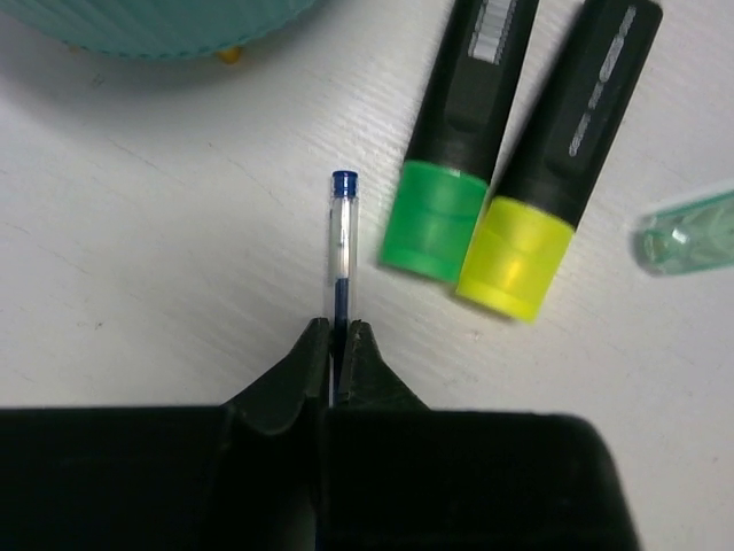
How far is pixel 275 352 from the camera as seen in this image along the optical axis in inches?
6.03

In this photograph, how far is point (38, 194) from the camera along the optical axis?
152 millimetres

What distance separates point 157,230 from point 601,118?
14.5cm

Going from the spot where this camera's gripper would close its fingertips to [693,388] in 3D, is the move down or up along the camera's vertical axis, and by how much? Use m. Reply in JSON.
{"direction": "down", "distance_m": 0.020}

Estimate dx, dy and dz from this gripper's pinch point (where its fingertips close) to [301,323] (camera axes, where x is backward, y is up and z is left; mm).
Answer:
(-3, 2, 14)

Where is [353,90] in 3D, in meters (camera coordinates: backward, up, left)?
(-0.147, 0.062, 0.001)

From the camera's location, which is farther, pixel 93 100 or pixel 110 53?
pixel 93 100

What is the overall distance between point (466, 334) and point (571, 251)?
4.5cm

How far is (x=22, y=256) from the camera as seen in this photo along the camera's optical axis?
0.153 meters

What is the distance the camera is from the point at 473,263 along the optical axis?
0.139 m

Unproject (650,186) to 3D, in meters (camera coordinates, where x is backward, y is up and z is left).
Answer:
(-0.147, 0.031, -0.097)

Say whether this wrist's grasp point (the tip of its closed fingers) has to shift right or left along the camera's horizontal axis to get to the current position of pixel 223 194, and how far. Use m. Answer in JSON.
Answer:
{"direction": "left", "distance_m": 0.040}

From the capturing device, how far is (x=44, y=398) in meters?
0.156

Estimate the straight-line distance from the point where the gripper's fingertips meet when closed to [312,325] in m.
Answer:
0.015

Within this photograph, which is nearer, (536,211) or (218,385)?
(536,211)

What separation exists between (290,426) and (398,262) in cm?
8.2

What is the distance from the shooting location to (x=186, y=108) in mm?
149

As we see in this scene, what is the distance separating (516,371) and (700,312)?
0.065m

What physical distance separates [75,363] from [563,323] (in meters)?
0.168

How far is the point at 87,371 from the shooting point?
155 millimetres

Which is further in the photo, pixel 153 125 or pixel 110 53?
pixel 153 125

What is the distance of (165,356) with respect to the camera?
0.154m

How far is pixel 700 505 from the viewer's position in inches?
6.06

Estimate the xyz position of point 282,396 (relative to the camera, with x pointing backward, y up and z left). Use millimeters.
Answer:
(-84, -22, 14)

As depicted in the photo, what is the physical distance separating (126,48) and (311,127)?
0.185 feet
